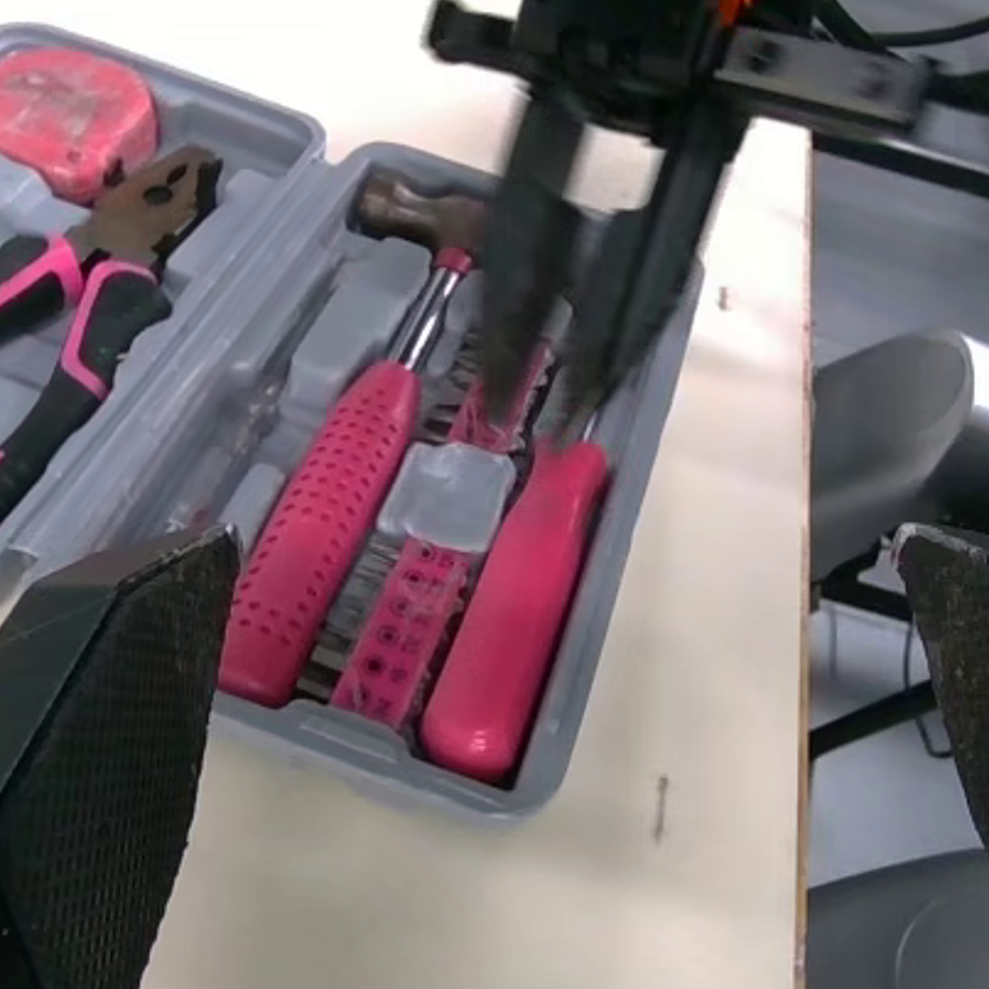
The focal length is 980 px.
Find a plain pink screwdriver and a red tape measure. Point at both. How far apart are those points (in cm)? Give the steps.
Plain pink screwdriver: pixel (521, 607), depth ≈ 22.1 cm
Red tape measure: pixel (38, 101), depth ≈ 29.8 cm
Offset across the image ≈ 20.5 cm
Depth offset = 29.8 − 22.1 = 7.7 cm
Straight-line distance = √(offset across the image² + depth offset²) = √(20.5² + 7.7²) = 21.9 cm
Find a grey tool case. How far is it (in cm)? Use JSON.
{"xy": [290, 239], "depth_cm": 28.5}
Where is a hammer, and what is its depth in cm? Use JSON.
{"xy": [325, 521], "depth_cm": 22.9}
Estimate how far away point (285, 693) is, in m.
0.20
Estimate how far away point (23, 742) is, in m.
0.06
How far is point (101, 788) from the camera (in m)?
0.07
